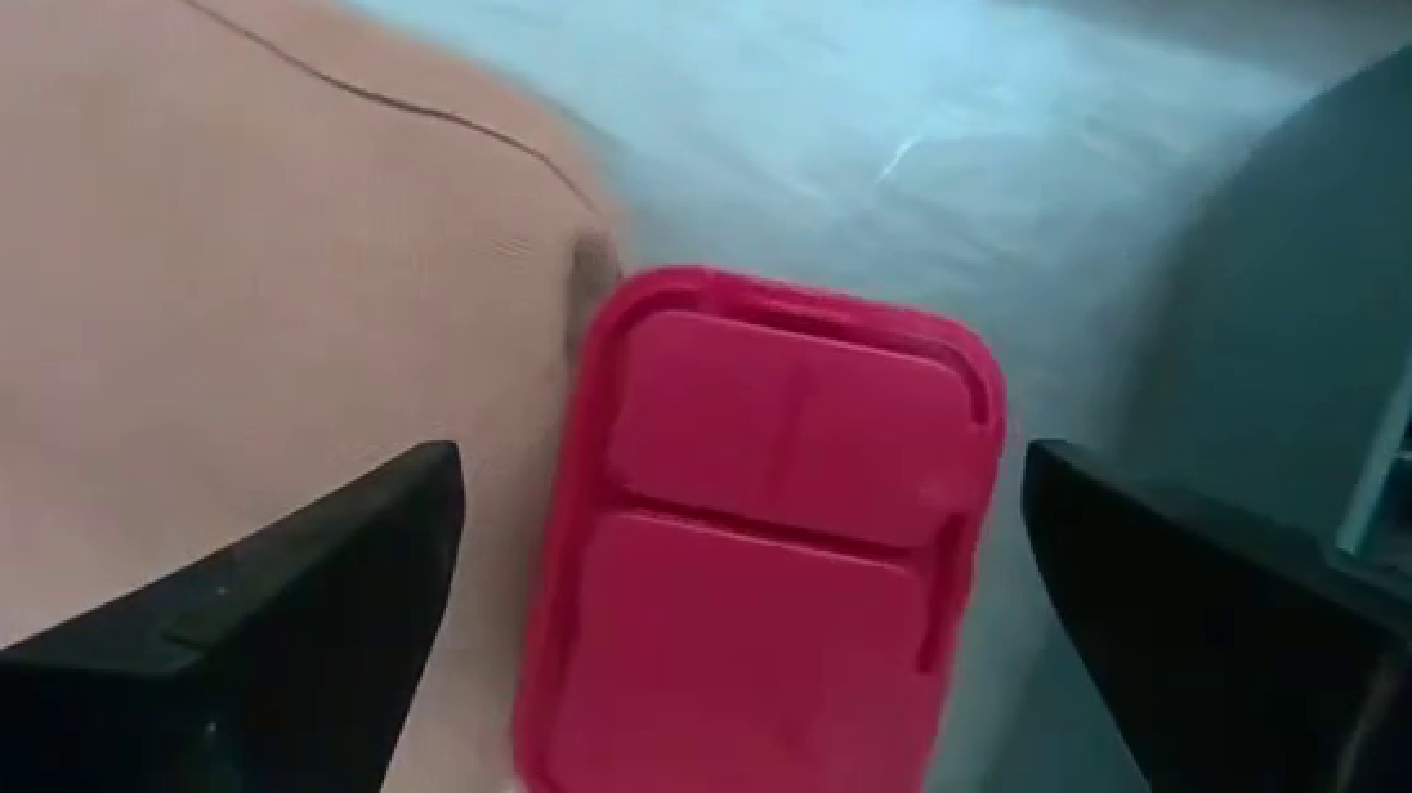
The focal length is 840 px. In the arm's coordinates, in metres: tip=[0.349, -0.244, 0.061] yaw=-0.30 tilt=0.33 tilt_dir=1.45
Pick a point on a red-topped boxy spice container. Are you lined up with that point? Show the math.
Red-topped boxy spice container: at (753, 541)
Spot straight below the gripper: (751, 472)
Gap right in the image ≈ 0.000 m
Gap up in the image ≈ -0.005 m
Image right, in the arm's axes = (cos(yaw), sin(yaw)) = (cos(-0.30), sin(-0.30)) = (0.955, -0.296)
Image up, in the arm's axes = (-sin(yaw), cos(yaw)) = (0.296, 0.955)
Move = gap right * image right + gap up * image up = 0.000 * (0.955, -0.296) + (-0.005) * (0.296, 0.955) = (-0.001, -0.005) m
New position = tip + move = (0.349, -0.244) + (-0.001, -0.005) = (0.348, -0.249) m
Distance to move = sqrt((-0.001)^2 + (-0.005)^2) = 0.005 m
Lined up (within 0.02 m)? 0.005 < 0.02, so yes
